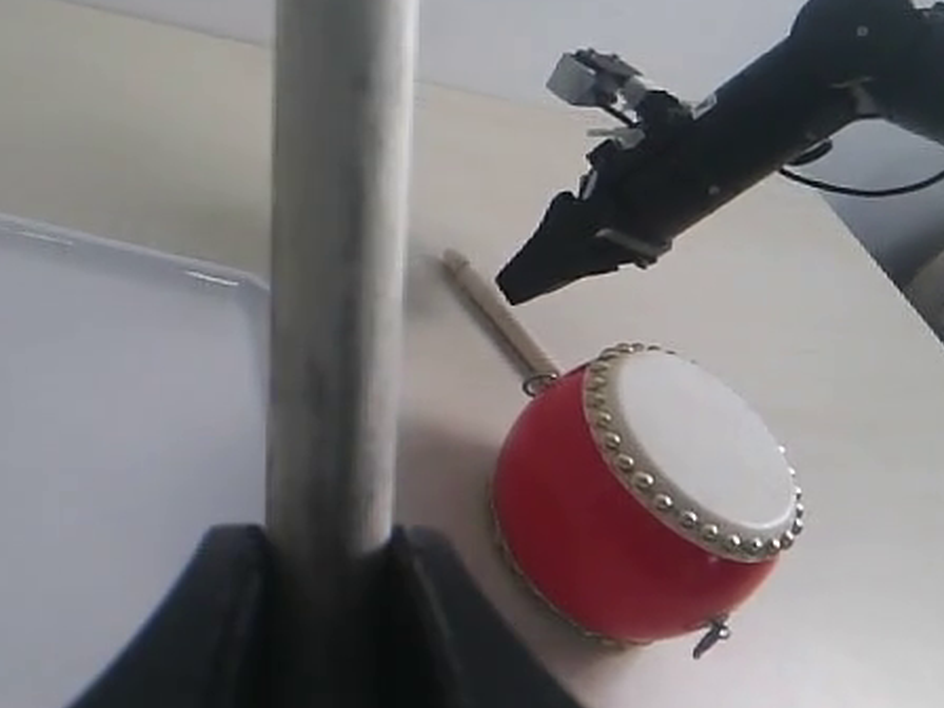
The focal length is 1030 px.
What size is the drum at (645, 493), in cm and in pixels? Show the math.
Actual size ≈ 14.2 cm
Edges: (560, 611), (723, 386)
Size in pixels = √((723 - 560)² + (611 - 386)²) = 278 px
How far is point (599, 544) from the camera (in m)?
0.48
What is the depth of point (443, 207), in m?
0.74
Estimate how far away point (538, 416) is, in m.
0.53
